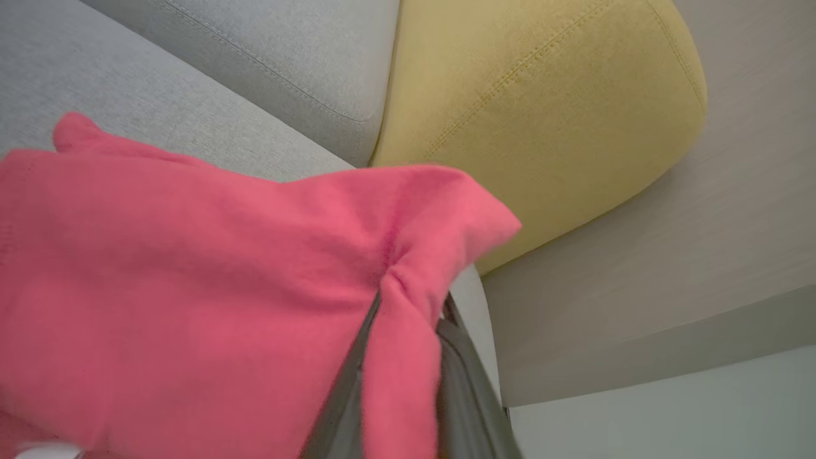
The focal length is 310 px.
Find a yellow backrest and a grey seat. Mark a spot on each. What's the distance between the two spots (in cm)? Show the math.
Yellow backrest: pixel (529, 115), depth ~ 35.6 cm
Grey seat: pixel (192, 121), depth ~ 24.3 cm
Offset in the image plane ~ 31.3 cm
Depth offset = 35.6 - 24.3 = 11.3 cm
Distance = sqrt(offset in the image plane**2 + depth offset**2) = sqrt(31.3**2 + 11.3**2) = 33.3 cm
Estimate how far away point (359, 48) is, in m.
0.55
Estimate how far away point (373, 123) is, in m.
0.50
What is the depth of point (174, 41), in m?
0.33
